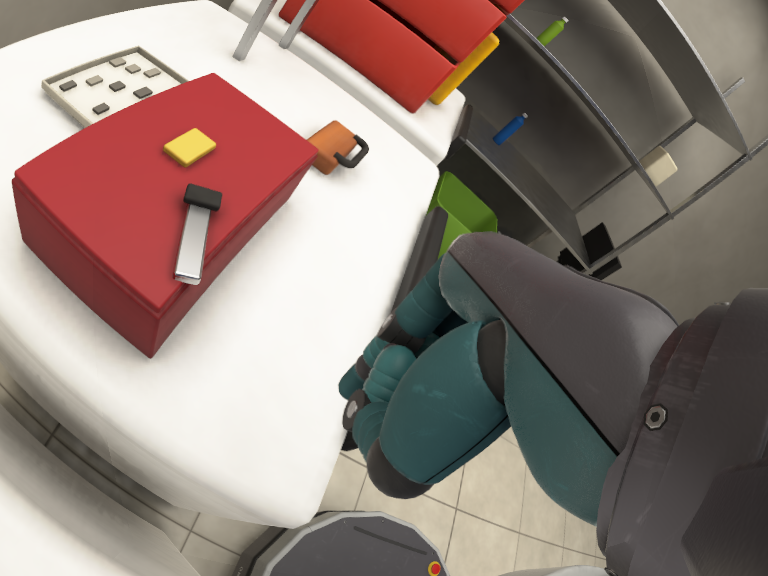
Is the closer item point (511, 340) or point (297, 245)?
point (511, 340)

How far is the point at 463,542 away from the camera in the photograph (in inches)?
48.09

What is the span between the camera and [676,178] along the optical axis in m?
1.96

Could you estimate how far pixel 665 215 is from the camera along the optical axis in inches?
58.78

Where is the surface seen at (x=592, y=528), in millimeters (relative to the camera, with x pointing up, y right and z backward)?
(-1527, 1324, -1748)

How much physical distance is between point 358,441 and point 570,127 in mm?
2509

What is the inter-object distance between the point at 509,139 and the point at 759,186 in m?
2.08

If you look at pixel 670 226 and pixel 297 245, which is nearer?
pixel 297 245

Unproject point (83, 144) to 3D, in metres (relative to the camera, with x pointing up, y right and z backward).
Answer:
(0.093, -0.195, -0.172)

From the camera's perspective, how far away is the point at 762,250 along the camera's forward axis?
1.95 meters

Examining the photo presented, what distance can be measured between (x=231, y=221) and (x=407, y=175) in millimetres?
382

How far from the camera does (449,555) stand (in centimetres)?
115.4

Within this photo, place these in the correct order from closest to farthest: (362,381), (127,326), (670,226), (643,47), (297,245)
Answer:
(362,381) < (127,326) < (297,245) < (643,47) < (670,226)

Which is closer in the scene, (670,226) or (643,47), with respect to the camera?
(643,47)

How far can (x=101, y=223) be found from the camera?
6.41 inches

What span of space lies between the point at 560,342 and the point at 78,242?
0.22 m

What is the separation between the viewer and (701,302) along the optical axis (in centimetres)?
247.0

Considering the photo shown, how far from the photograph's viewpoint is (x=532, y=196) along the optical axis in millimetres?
1773

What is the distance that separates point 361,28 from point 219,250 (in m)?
0.64

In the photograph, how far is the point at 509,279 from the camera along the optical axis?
8.8 centimetres

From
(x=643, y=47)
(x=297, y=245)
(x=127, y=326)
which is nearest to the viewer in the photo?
(x=127, y=326)

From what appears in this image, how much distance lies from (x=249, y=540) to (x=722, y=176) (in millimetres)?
2438

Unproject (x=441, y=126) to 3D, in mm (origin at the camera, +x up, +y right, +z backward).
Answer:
(372, 132, -792)
